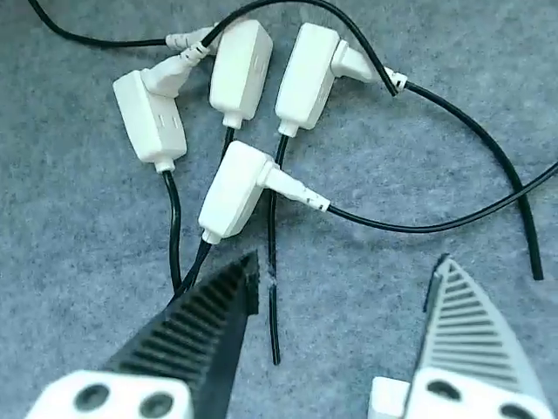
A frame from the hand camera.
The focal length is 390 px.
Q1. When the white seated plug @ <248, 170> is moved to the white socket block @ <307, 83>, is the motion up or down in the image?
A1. up

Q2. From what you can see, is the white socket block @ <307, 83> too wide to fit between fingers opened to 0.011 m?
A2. Yep.

